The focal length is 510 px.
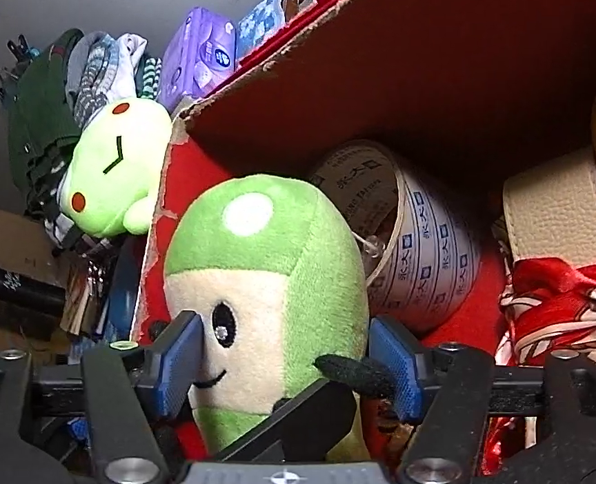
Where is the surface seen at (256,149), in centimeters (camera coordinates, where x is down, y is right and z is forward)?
(-4.4, -2.0, 24.3)

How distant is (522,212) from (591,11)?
0.266ft

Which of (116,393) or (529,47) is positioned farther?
(529,47)

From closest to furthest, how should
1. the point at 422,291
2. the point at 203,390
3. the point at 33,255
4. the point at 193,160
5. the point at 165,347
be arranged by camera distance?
the point at 165,347 → the point at 203,390 → the point at 422,291 → the point at 193,160 → the point at 33,255

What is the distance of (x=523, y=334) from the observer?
172 millimetres

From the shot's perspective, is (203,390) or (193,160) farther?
(193,160)

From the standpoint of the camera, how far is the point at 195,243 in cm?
14.5

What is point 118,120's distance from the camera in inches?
17.33

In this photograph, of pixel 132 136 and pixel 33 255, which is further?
pixel 33 255

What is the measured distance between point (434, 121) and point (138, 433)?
0.175 m

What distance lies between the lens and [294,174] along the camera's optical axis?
0.261 meters

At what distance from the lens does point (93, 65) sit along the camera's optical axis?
614 mm

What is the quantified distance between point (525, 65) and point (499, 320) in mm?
108

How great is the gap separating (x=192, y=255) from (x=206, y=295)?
0.042 feet

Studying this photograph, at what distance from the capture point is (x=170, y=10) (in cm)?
70.1

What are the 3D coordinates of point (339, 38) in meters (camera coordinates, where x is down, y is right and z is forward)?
(-0.070, 0.015, 0.169)

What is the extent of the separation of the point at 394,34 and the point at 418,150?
0.072 m

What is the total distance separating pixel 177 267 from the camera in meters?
0.149

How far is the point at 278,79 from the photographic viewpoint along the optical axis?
194 millimetres

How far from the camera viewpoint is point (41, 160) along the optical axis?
0.598 metres

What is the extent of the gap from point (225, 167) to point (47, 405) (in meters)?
0.176

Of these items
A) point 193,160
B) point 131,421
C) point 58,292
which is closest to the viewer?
point 131,421

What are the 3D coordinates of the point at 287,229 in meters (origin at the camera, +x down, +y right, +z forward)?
(-0.003, -0.003, 0.136)
